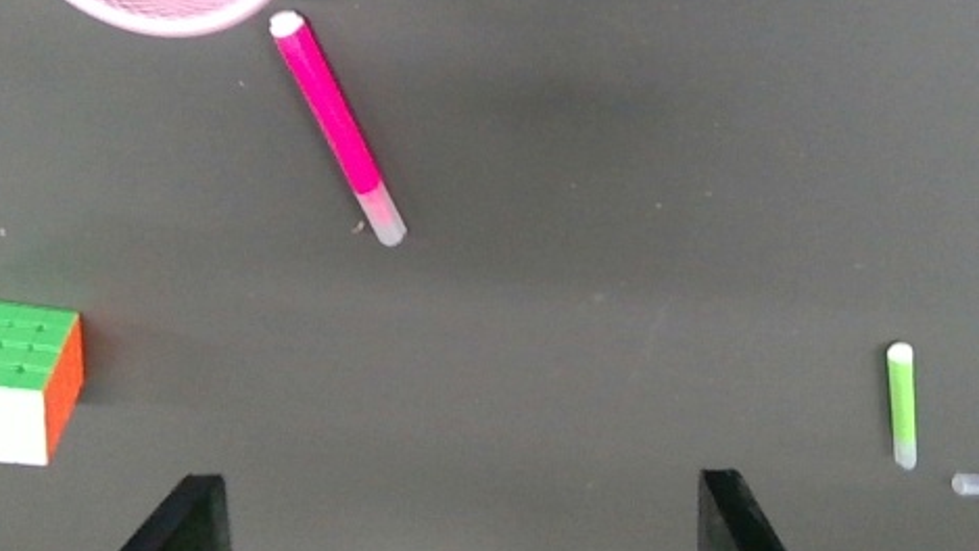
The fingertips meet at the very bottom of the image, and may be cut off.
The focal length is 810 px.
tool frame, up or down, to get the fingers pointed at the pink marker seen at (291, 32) up
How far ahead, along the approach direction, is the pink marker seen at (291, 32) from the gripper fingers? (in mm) approx. 199 mm
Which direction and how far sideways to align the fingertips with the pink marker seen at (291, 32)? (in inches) left by 3.5 in
